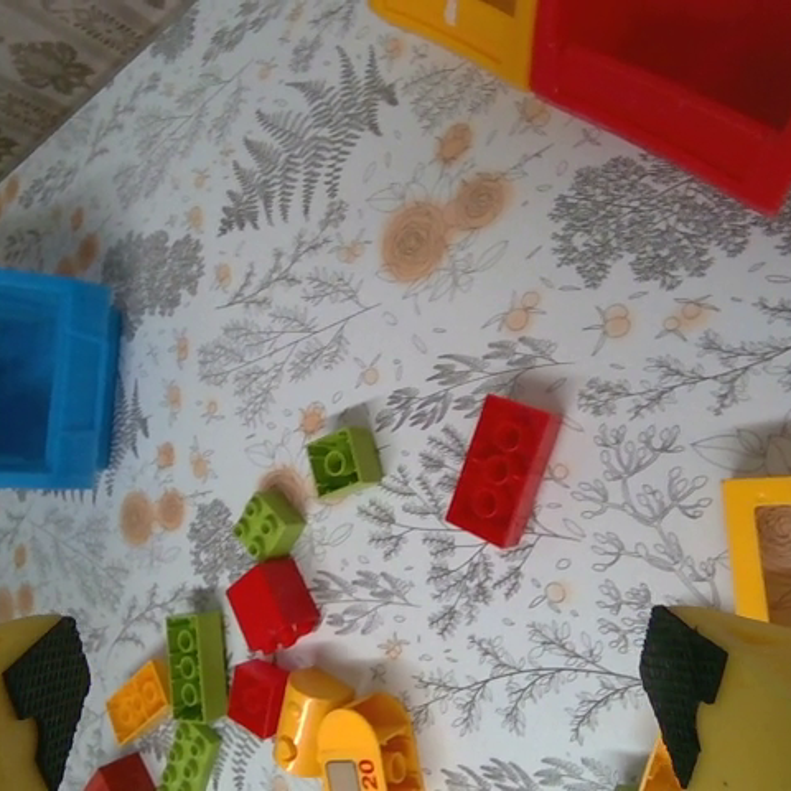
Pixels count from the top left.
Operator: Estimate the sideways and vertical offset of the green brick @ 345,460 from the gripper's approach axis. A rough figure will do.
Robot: Aligning the claw with the green brick @ 345,460 in the tool frame takes 0.01 m to the left and 0.10 m down.
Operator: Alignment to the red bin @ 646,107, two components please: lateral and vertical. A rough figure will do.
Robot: Needs 0.11 m to the right and 0.07 m up to point at the red bin.
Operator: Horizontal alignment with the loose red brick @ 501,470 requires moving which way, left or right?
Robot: Right, no doubt.
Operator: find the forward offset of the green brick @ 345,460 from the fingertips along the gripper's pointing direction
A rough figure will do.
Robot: Approximately 0.23 m.
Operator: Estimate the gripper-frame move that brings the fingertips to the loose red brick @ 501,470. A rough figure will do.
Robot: The fingertips will meet the loose red brick @ 501,470 after a gripper-frame move of 0.07 m to the right, 0.08 m down and 0.18 m forward.
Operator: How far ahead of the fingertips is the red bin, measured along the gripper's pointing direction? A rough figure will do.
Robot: Around 0.20 m forward.
